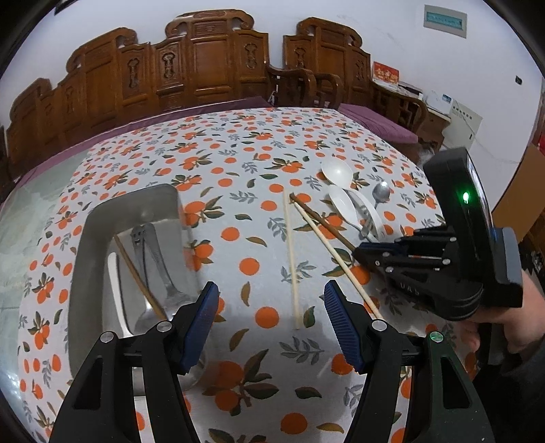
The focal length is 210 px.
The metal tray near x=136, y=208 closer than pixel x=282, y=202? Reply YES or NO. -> YES
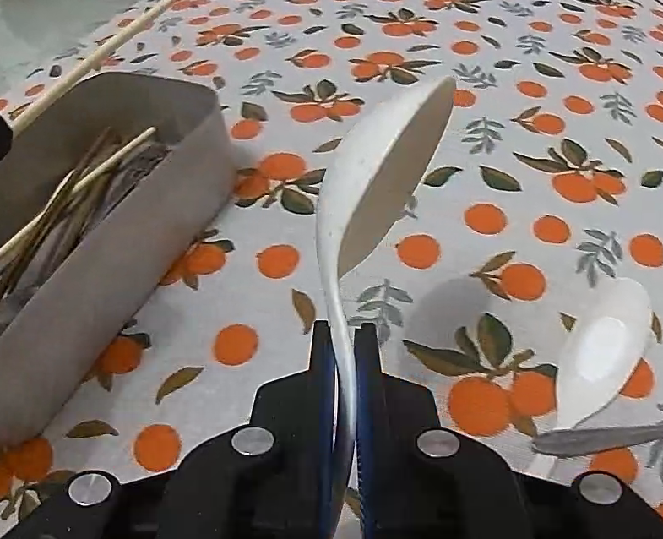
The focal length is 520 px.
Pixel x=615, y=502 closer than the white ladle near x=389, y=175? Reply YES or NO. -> YES
